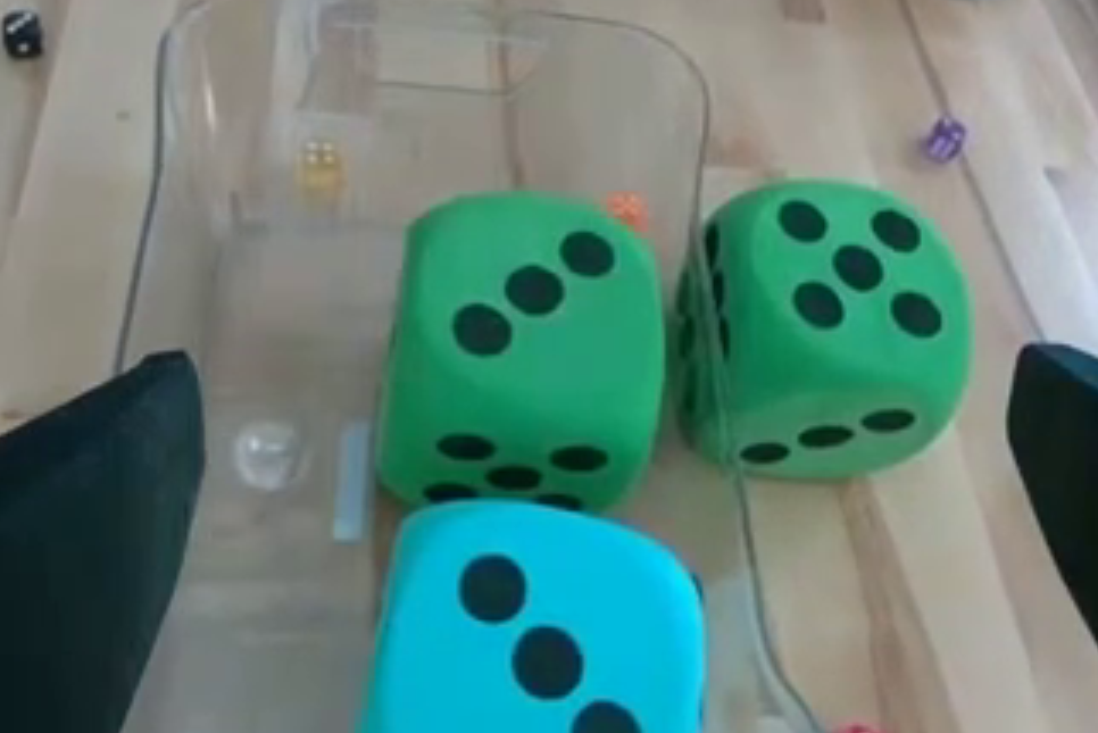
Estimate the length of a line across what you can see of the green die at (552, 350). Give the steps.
True size ≈ 8.1 cm
Opposite edges: (385, 347), (668, 353)
Size in the image = √((668 − 385)² + (353 − 347)²) = 283 px
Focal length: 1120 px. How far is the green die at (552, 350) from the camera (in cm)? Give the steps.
Depth = focal length × true size ÷ size in the image = 1120 × 8.1 ÷ 283 = 32.1 cm
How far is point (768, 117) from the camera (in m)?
0.50
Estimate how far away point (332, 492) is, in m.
0.36
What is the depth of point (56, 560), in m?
0.08
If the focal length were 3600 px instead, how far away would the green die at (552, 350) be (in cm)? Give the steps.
Depth = focal length × true size ÷ size in the image = 3600 × 8.1 ÷ 283 = 103.0 cm
